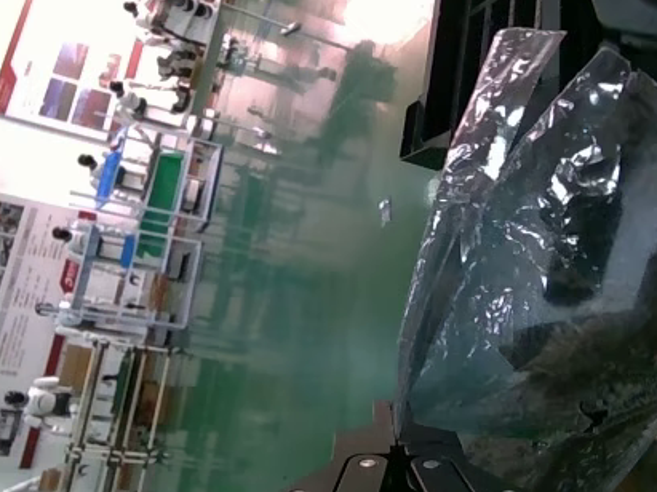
Query: Please report the distance between the lens and the packaging located at (581, 275). I need it in feet.
Result: 0.5
Query: How far does the spot at pixel (88, 349) sit from the packaging located at (581, 275) (feet)?
Result: 21.7
Query: Of the two, the spot at pixel (53, 278) and the spot at pixel (597, 428), which is closest to the camera?
Result: spot at pixel (597, 428)
Query: Figure out the depth difference between the spot at pixel (88, 349) and the closer spot at pixel (254, 460)
I need it in feet.
Result: 8.2
